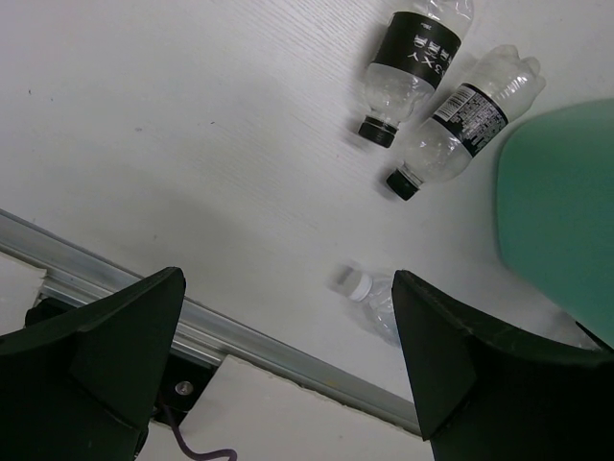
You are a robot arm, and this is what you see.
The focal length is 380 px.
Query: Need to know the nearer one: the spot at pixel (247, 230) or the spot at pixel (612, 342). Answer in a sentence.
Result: The spot at pixel (612, 342) is nearer the lens.
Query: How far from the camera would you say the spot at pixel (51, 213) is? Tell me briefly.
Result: 360 mm from the camera.
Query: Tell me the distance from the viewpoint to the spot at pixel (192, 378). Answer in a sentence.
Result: Its depth is about 437 mm.
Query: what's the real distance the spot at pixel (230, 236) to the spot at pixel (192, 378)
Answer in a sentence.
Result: The distance is about 181 mm.
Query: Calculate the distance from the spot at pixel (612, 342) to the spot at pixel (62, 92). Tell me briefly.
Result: Looks like 490 mm.
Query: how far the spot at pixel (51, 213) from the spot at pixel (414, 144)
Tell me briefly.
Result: Looks like 355 mm.
